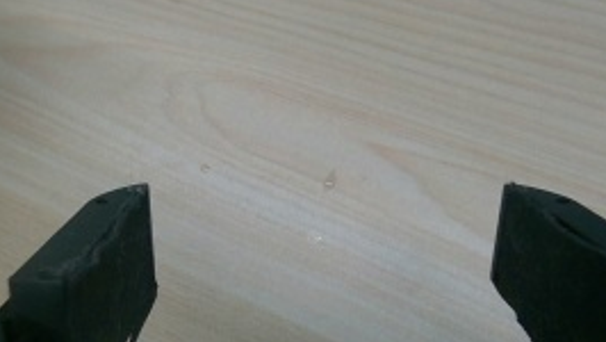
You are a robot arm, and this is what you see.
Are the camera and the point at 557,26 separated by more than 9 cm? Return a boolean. True
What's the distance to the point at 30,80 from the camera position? Approximately 19.2 cm.
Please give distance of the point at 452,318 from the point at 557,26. Approximately 14.5 cm.
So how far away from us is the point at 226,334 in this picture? Approximately 14.0 cm.
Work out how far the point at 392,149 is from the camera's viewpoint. Approximately 17.9 cm.
